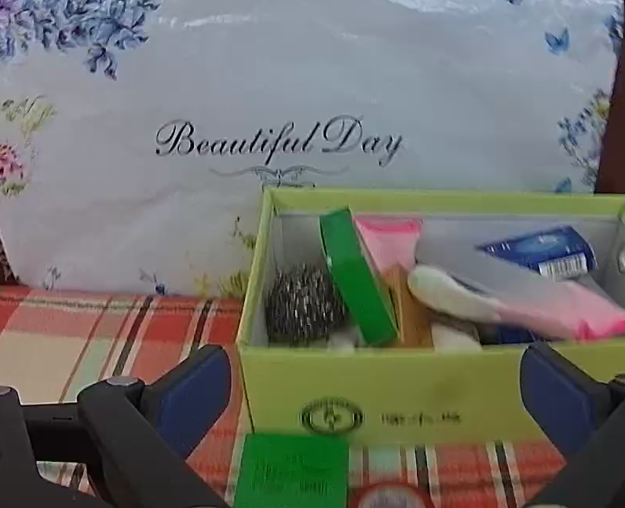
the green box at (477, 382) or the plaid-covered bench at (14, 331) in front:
the green box
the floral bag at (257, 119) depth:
38.6 cm
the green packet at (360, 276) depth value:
30.9 cm
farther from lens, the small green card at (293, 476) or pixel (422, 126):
pixel (422, 126)
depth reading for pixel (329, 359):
28.8 cm
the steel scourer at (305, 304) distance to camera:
33.6 cm
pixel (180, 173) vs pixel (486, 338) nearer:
pixel (486, 338)
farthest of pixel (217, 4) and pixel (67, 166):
pixel (67, 166)
